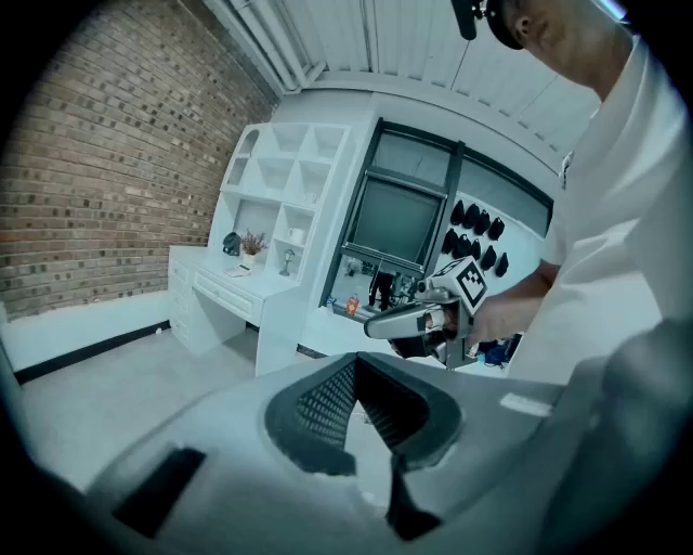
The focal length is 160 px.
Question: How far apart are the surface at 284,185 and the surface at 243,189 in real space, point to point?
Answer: Roughly 1.1 feet in a straight line.

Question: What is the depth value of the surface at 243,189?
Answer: Roughly 3.5 feet from the viewpoint.

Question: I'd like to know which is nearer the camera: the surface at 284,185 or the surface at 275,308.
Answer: The surface at 275,308 is in front.

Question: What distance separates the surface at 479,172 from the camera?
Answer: Depth: 4.4 feet.

